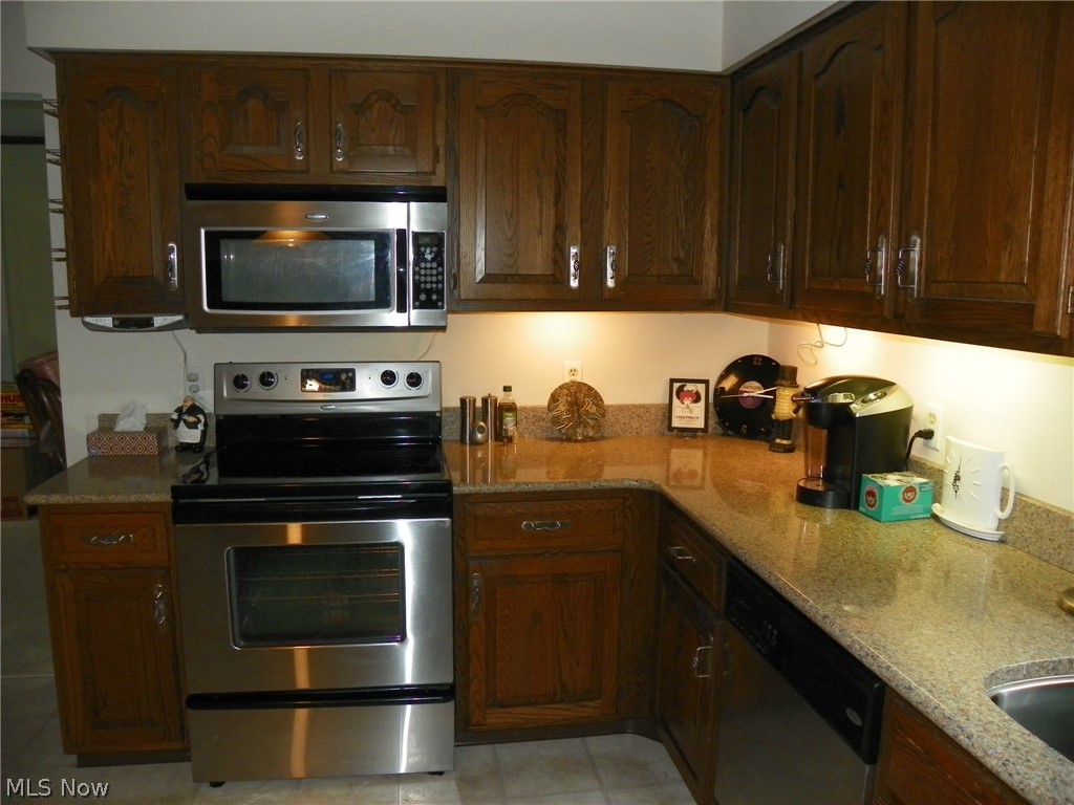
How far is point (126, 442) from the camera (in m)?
2.721
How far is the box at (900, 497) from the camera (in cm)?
207.2
